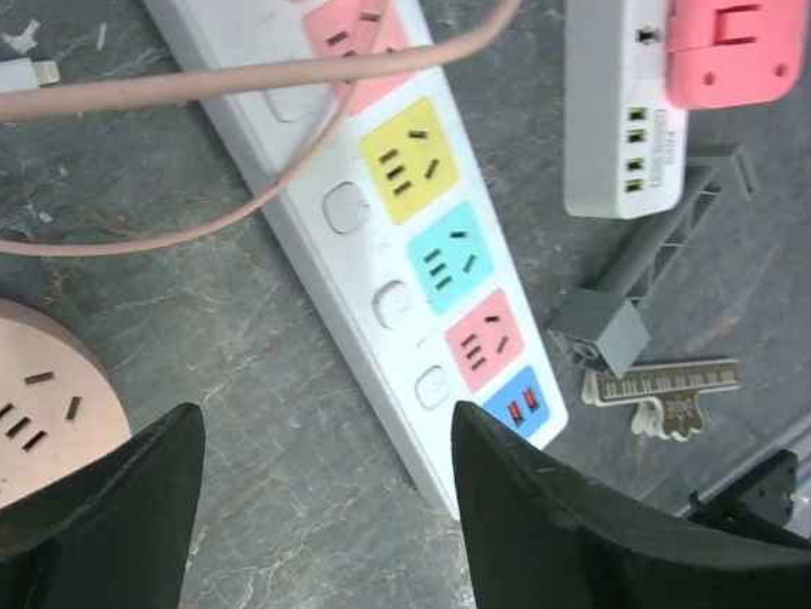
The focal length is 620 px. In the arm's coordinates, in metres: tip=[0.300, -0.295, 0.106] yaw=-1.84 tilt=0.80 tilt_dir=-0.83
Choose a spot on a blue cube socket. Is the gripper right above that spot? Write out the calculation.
Blue cube socket: pixel (446, 250)
Going straight down, the gripper lands at: (205, 342)
Offset right in the picture ≈ 0.088 m
Offset up in the picture ≈ 0.032 m
Picture right, in the arm's axes = (cos(yaw), sin(yaw)) = (cos(-1.84), sin(-1.84)) = (-0.266, -0.964)
Picture up, in the arm's axes = (-sin(yaw), cos(yaw)) = (0.964, -0.266)
Move = offset right · picture right + offset up · picture up = 0.088 · (-0.266, -0.964) + 0.032 · (0.964, -0.266) = (0.007, -0.093) m
New position = tip + move = (0.300, -0.295) + (0.007, -0.093) = (0.307, -0.388) m
Length of the move = √(0.007² + (-0.093)²) = 0.093 m
Lined up (within 0.02 m)? 0.093 ≥ 0.02, so no
